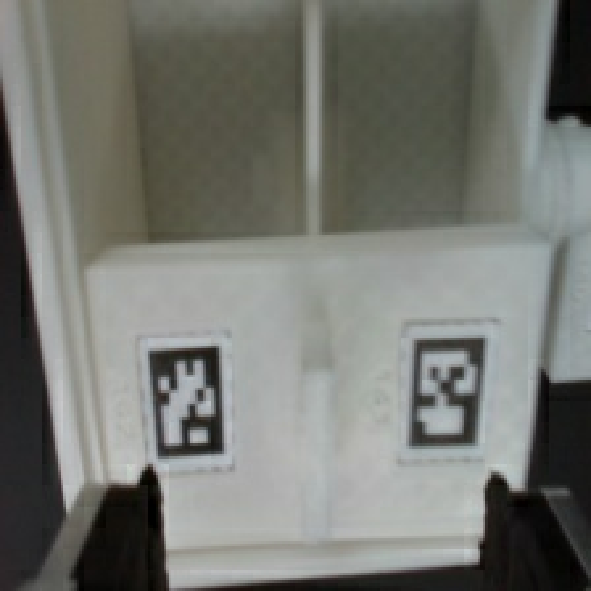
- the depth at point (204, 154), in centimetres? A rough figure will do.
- It's roughly 16 centimetres from the lens.
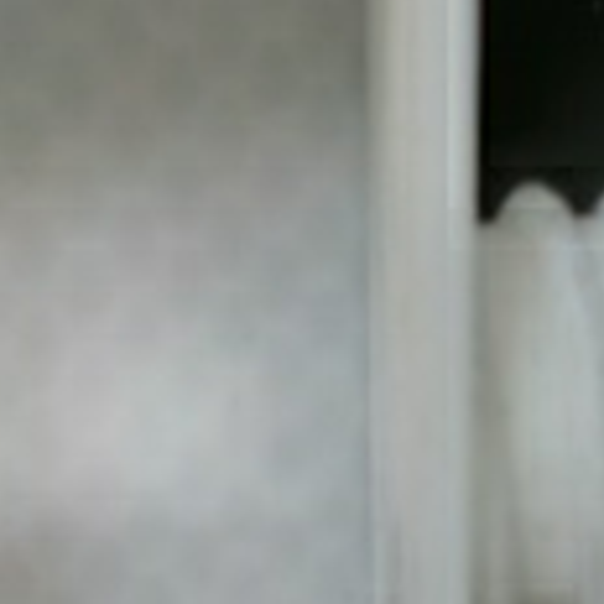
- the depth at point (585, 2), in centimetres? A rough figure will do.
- It's roughly 10 centimetres from the lens.
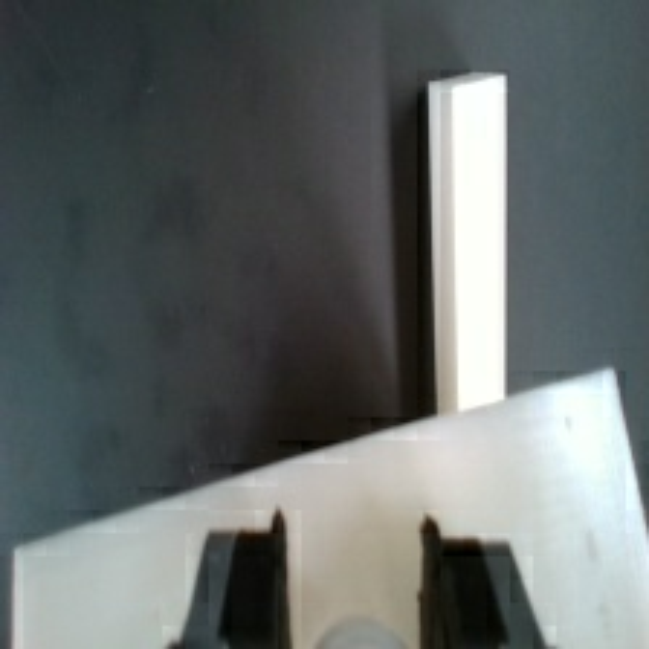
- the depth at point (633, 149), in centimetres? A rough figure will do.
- It's roughly 21 centimetres from the lens.
